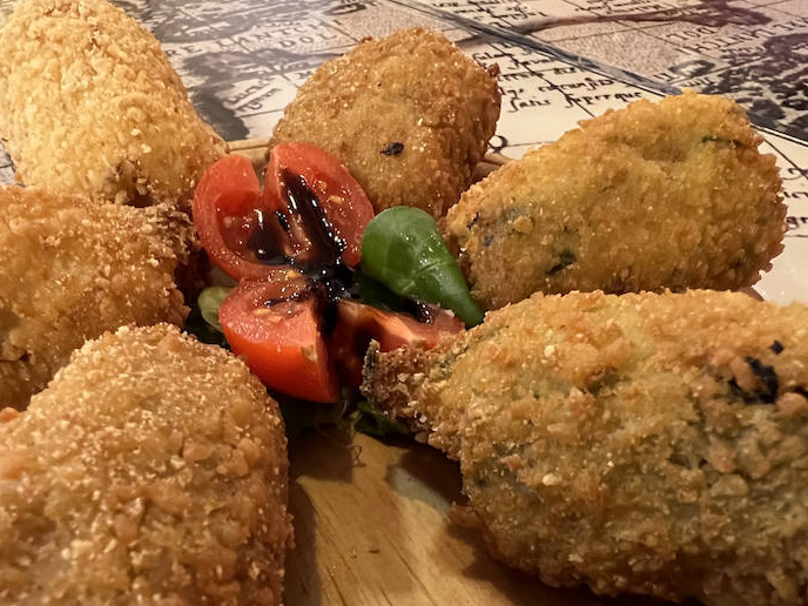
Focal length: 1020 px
Measured from the camera, the breaded croquette at pixel 759,459 is 145 millimetres away.
Looking through the camera, the cherry tomato half at pixel 281,213 is about 218 millimetres away.
Along the camera's viewing axis, the green padron pepper is 199 millimetres out.
The breaded croquette at pixel 759,459 lies at a distance from the green padron pepper at pixel 416,262 of about 79 millimetres.
Pixel 321,558 has a depth from the camera of 169 millimetres.
Comparing pixel 354,170 with pixel 368,472, the nearer to the camera is pixel 368,472.
Measured in 3D, the distance from pixel 490,247 to pixel 368,472 is 52 millimetres.
As far as I can tell, pixel 490,247 is 200 millimetres from the camera.
